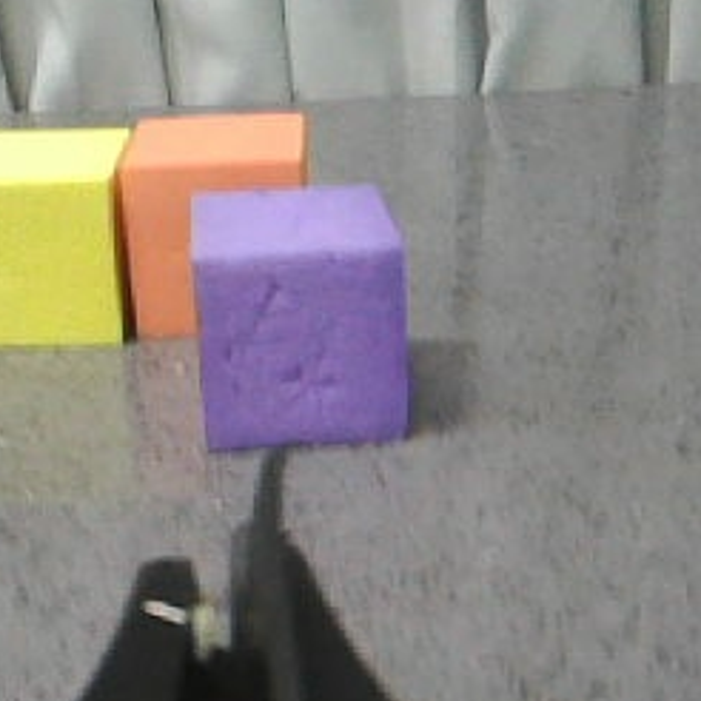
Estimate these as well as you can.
<question>Any idea how wide the purple cube at (300, 266) is? Roughly is fine. Tell me briefly.</question>
<answer>Maybe 56 millimeters.</answer>
<question>Estimate depth: the purple cube at (300, 266). Roughly is fine. Tell me briefly.</question>
<answer>380 millimeters or so.</answer>
